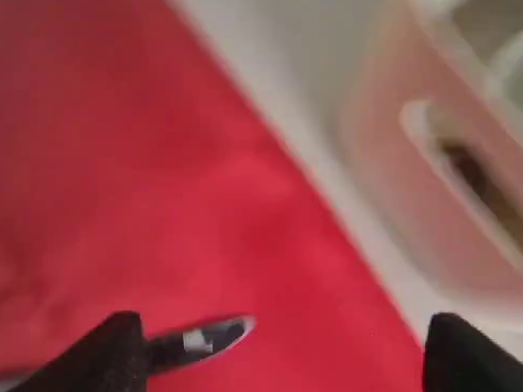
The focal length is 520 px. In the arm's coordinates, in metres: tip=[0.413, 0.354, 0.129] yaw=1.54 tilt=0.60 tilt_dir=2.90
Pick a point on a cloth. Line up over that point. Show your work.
Cloth: at (116, 180)
Where the gripper would land: (240, 336)
Gap right in the picture ≈ -0.064 m
Gap up in the picture ≈ 0.076 m
Picture right, in the arm's axes = (cos(yaw), sin(yaw)) = (cos(1.54), sin(1.54)) = (0.031, 1.000)
Picture up, in the arm's axes = (-sin(yaw), cos(yaw)) = (-1.000, 0.031)
Move = gap right · picture right + gap up · picture up = -0.064 · (0.031, 1.000) + 0.076 · (-1.000, 0.031) = (-0.078, -0.062) m
New position = tip + move = (0.413, 0.354) + (-0.078, -0.062) = (0.335, 0.292) m
Distance to move = √((-0.078)² + (-0.062)²) = 0.100 m
Lined up already (within 0.02 m)? 0.100 ≥ 0.02, so no
